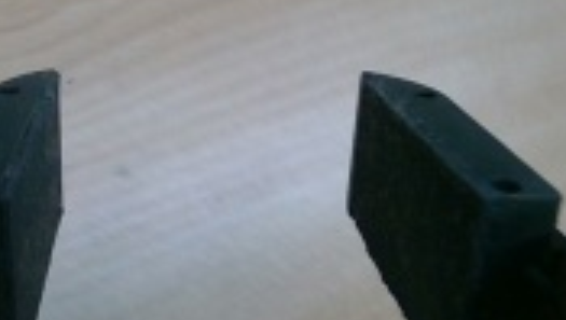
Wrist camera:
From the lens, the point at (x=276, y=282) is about 17.7 centimeters away.
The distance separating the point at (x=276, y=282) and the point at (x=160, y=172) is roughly 4.0 centimeters.
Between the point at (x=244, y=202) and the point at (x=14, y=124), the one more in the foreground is the point at (x=14, y=124).
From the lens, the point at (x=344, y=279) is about 18.4 centimeters away.
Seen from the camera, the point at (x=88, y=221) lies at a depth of 16.9 centimeters.
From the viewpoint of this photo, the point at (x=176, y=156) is 18.7 centimeters away.
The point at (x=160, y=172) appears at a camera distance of 18.3 centimeters.
